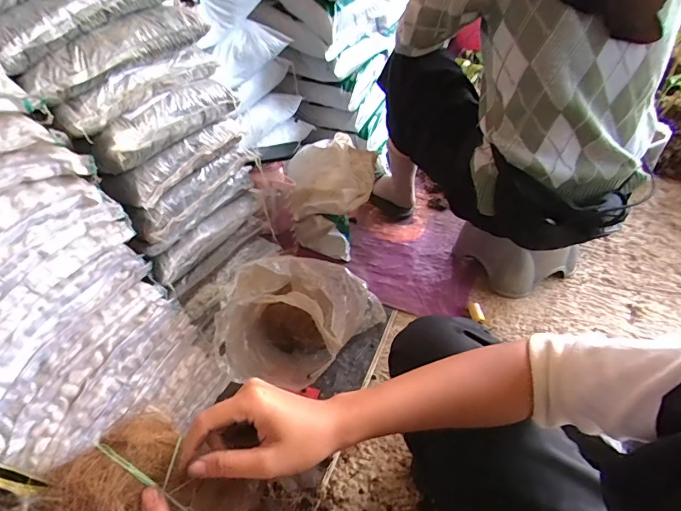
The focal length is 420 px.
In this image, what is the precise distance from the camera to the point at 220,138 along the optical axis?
2.609 ft

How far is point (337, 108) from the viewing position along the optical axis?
1237 mm

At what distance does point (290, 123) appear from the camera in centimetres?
118.3

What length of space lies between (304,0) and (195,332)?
0.83 m

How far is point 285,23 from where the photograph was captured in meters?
1.11

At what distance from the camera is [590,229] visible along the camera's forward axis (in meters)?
0.77

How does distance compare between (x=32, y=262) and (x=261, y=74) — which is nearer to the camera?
(x=32, y=262)

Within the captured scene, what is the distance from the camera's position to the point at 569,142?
718mm

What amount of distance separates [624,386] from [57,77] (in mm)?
680

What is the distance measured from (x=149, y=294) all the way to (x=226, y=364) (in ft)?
0.56

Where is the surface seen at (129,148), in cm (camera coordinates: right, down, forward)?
(-30.0, -15.1, 59.7)

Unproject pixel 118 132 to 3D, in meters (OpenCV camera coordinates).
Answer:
(-0.318, -0.175, 0.601)

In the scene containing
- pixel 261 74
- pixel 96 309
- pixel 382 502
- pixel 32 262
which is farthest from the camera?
pixel 261 74

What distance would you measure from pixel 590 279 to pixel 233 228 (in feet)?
2.78

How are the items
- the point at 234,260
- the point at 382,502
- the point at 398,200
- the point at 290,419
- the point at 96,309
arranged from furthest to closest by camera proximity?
the point at 398,200, the point at 234,260, the point at 382,502, the point at 96,309, the point at 290,419

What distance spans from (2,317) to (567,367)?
603mm

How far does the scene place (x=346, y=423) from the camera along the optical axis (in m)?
0.33

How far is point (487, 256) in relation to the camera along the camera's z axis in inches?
38.53

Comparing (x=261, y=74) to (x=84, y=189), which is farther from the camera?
(x=261, y=74)

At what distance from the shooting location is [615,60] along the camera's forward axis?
66.9 centimetres

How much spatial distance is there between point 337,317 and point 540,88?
49.4 centimetres

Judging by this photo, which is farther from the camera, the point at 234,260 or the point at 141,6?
the point at 234,260

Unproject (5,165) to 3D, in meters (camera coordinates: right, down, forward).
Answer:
(-0.388, -0.105, 0.486)
